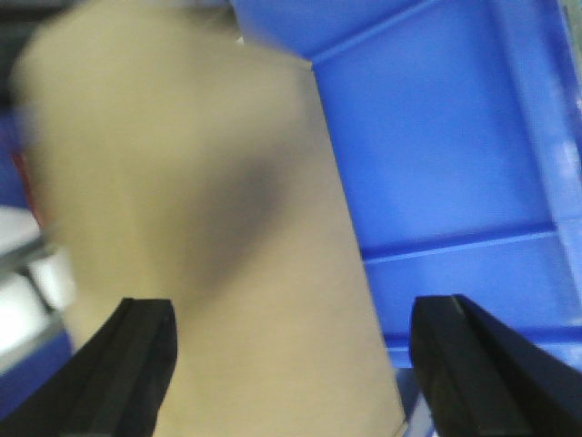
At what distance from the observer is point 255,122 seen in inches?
10.19

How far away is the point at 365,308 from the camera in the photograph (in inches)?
12.32

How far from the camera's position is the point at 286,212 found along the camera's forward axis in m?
0.27

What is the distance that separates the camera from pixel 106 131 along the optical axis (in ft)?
0.63

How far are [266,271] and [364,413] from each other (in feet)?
0.42

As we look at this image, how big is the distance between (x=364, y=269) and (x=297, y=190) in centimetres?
6.9

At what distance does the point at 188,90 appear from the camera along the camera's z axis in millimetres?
221

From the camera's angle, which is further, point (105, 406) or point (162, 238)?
point (162, 238)

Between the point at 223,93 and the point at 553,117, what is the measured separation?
0.555 ft

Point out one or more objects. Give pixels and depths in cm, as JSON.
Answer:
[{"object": "box", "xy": [200, 228], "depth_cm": 20.7}]

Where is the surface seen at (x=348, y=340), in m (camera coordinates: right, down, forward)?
(0.038, 0.090, 0.295)

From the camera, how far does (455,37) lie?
0.23m

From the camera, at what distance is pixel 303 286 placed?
265mm

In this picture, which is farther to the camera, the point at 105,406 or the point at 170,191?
the point at 170,191

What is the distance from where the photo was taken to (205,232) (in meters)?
0.21

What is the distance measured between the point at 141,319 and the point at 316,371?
7.12 inches

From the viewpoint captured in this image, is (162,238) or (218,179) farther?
(218,179)

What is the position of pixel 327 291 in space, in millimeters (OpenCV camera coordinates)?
(24, 56, 284)
